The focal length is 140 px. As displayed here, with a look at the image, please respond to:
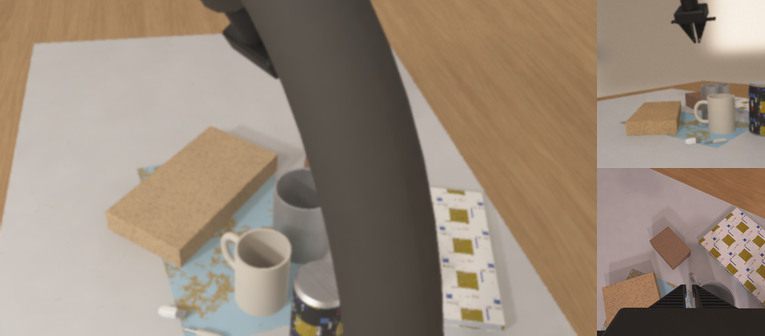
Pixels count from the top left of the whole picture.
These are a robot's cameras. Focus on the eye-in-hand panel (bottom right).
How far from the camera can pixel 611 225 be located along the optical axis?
447 millimetres

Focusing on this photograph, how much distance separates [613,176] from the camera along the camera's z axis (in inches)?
20.07

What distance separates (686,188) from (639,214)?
0.182 meters

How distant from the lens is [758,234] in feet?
1.354

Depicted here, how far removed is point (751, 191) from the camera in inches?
50.31

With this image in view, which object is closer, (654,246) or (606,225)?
(654,246)

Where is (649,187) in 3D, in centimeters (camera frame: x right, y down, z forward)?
(-10.9, -22.4, 49.2)

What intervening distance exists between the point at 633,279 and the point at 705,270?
7.51 inches

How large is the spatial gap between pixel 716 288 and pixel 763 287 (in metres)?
0.125

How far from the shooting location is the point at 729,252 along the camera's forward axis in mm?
397

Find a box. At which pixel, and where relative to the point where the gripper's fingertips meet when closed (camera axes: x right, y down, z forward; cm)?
(670, 248), offset (-3.5, -4.9, 20.7)

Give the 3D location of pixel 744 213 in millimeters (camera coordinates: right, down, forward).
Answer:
(202, -124, 454)

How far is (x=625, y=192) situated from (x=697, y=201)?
247mm

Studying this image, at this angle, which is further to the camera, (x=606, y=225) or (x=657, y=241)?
(x=606, y=225)

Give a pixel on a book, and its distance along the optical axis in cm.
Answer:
(751, 257), 39.2 cm

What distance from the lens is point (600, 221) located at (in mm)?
452

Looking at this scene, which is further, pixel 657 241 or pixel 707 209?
pixel 707 209

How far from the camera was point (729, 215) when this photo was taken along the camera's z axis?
0.435m

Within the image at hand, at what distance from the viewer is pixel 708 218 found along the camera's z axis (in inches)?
17.71
